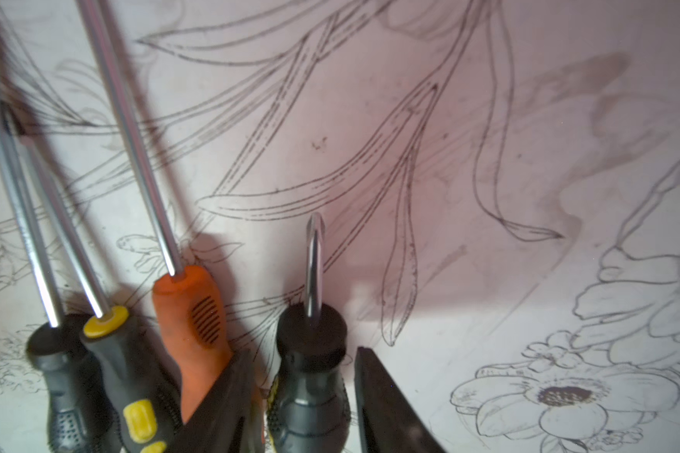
Fingertips to the stubby screwdriver near (x=310, y=391): how far? In m, please. Answer: approximately 0.008 metres
